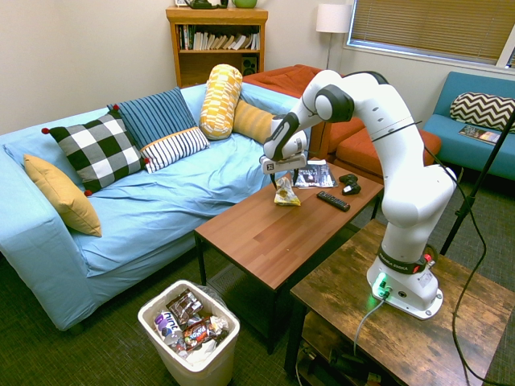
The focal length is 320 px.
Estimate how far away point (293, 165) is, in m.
1.393
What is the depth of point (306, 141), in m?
1.218
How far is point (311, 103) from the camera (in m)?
0.999
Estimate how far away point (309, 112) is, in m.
1.010
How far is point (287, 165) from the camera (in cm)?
138.8
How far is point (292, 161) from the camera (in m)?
1.380
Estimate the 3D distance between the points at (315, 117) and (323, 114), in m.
0.027
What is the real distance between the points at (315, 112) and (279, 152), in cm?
21.8
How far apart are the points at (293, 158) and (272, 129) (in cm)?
17.3
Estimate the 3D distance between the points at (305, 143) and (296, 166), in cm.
19.2
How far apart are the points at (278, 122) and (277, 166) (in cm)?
21.0
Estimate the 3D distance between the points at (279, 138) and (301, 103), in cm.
15.4
